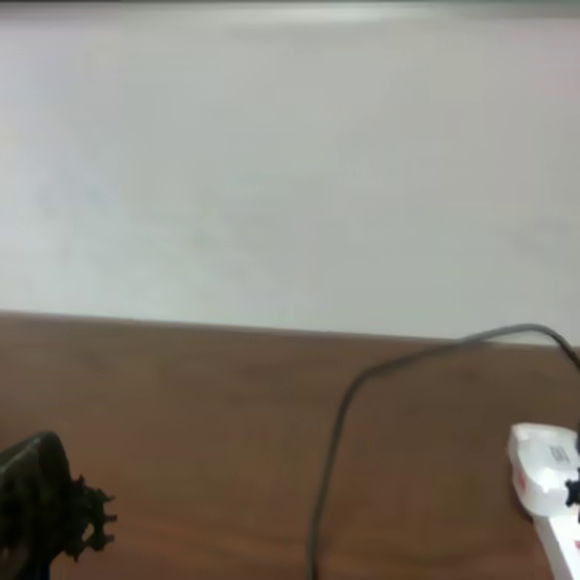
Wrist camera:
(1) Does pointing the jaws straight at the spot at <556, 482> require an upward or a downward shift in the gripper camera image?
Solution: Down.
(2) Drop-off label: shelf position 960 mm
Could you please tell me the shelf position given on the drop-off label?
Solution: 960 mm
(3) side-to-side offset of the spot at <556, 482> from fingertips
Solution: Right: 15.0 cm.
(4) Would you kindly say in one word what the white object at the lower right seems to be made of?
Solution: Plastic
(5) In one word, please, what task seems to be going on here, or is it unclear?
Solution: Unclear
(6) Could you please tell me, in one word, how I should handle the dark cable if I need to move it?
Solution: Gently
